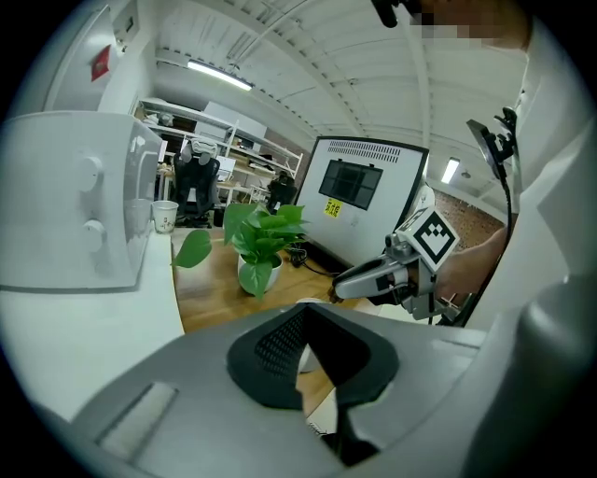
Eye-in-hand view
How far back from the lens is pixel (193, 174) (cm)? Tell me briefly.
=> Close to 121.6 centimeters.
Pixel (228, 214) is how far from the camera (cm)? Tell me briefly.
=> 16.8 centimeters, roughly.
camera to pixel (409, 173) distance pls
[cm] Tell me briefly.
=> Looks like 31.4 centimeters.
